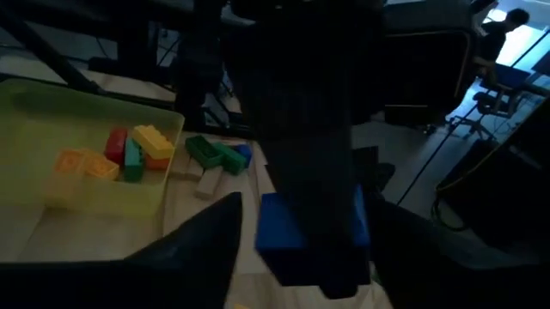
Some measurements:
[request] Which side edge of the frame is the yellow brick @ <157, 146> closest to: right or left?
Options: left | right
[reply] left
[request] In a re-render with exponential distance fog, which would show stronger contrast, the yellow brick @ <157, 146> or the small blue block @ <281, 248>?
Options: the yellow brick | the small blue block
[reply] the small blue block
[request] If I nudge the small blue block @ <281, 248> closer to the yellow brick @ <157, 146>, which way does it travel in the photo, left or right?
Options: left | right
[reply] left
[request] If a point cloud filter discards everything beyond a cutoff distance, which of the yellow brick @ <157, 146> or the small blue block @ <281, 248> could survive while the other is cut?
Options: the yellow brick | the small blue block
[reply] the small blue block
